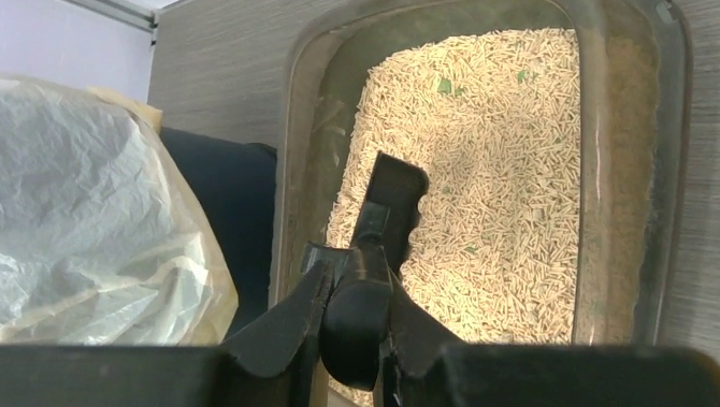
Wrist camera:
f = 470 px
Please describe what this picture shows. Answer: A black gripper is positioned over a tray filled with pale, pellet-like material, with a whitish bag and a dark object to the left.
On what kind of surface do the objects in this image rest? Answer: They rest on a grey surface with a wood-like grain.
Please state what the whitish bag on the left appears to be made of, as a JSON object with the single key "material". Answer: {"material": "plastic"}
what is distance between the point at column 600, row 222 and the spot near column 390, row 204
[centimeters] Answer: Approx. 9.2 centimeters.
